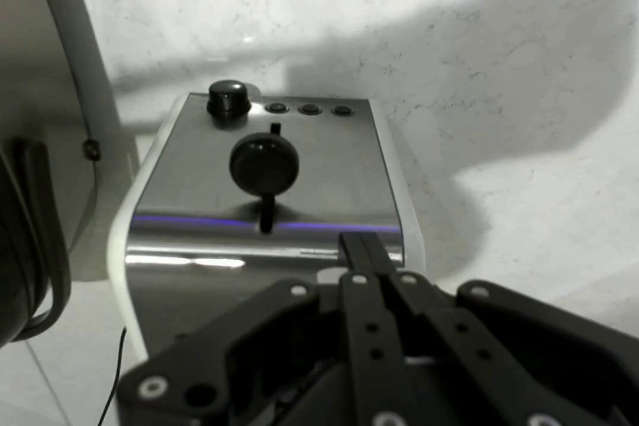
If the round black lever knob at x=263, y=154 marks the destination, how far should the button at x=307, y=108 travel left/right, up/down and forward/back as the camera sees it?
Left: 1.1 inches, then down: 1.8 inches, then back: 3.8 inches.

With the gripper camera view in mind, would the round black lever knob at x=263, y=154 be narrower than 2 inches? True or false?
True.

